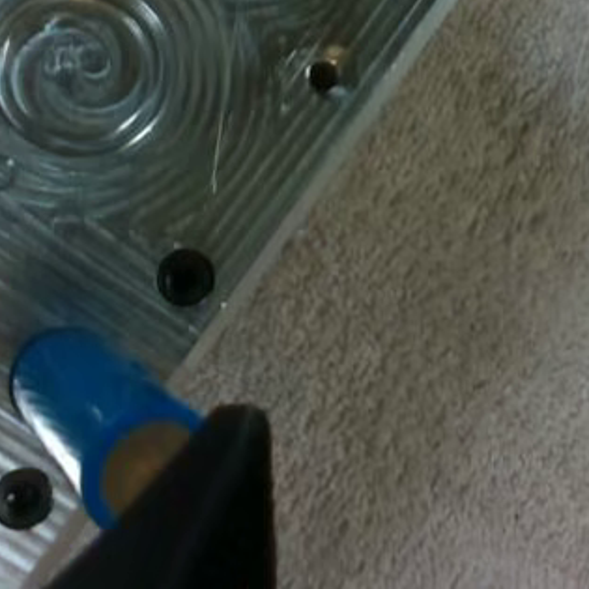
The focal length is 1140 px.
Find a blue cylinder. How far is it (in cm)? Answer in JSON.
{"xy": [96, 406], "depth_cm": 16.6}
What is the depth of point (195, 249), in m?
0.207
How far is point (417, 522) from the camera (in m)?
0.285
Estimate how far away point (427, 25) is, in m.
0.225
